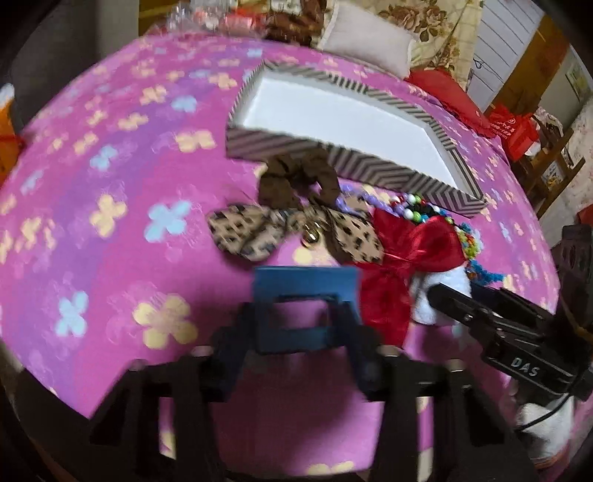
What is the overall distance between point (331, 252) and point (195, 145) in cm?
17.0

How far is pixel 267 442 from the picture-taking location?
0.102 meters

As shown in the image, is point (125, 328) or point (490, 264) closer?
point (125, 328)

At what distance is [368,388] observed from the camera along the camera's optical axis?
60 millimetres

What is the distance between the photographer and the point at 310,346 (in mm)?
112

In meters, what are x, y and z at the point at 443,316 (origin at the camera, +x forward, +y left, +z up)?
(0.143, -0.111, -0.051)

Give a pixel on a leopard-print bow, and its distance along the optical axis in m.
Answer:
(259, 230), 0.134 m

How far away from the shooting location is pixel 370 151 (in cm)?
25.3

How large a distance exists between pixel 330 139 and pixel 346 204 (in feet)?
0.353

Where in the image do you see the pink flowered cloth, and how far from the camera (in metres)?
(111, 185), 0.154 metres

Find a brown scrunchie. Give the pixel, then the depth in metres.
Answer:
[292, 178], 0.166 metres

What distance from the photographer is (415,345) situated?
0.502 feet

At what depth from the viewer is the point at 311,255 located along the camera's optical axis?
16.9 cm

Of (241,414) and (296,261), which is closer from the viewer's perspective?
(241,414)

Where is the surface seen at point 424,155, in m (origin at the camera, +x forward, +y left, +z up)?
(0.296, -0.200, 0.147)

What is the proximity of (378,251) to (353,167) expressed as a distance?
0.089 meters

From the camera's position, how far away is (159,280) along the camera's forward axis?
13.3 cm

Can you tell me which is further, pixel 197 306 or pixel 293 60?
pixel 293 60

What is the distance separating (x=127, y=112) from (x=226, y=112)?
151 millimetres

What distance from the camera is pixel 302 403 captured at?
119mm
